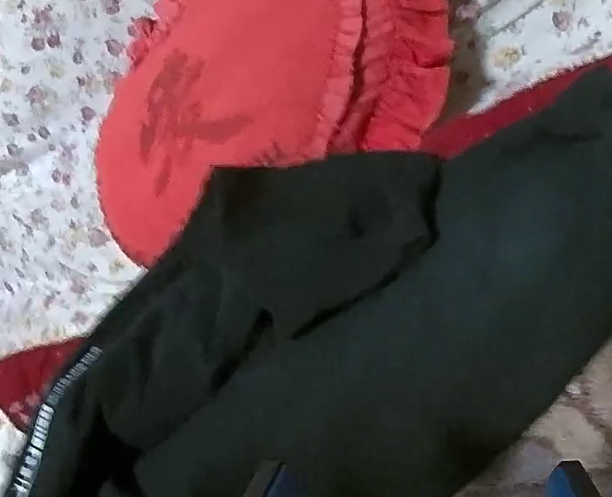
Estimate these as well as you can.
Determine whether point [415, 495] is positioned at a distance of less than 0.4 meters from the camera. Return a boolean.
True
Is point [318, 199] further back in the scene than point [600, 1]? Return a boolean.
False
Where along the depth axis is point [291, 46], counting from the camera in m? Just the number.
0.380
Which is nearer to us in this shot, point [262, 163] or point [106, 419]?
point [106, 419]
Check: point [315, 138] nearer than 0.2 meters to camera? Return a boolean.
False
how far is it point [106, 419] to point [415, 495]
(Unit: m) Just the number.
0.225
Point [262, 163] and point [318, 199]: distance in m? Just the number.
0.097
